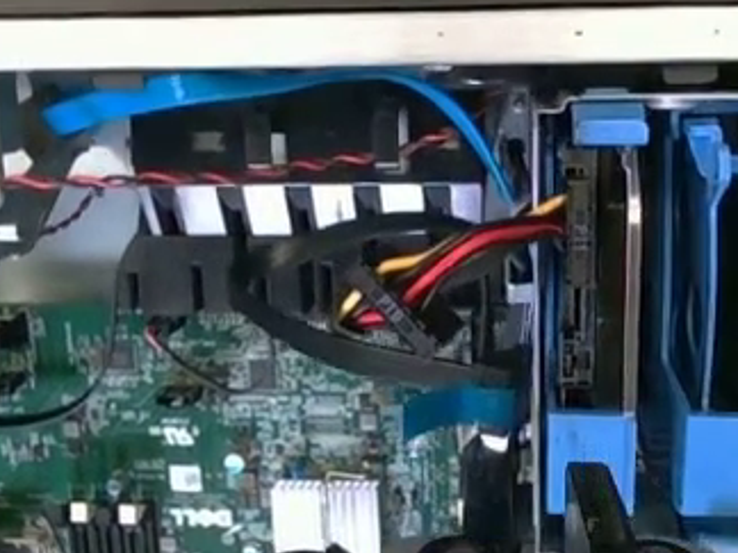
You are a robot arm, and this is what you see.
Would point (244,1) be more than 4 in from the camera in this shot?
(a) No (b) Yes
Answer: (b) Yes
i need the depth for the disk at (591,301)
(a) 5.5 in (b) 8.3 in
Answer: (b) 8.3 in
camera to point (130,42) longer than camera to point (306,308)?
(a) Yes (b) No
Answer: (b) No
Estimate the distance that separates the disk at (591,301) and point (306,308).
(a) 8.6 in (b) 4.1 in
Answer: (b) 4.1 in
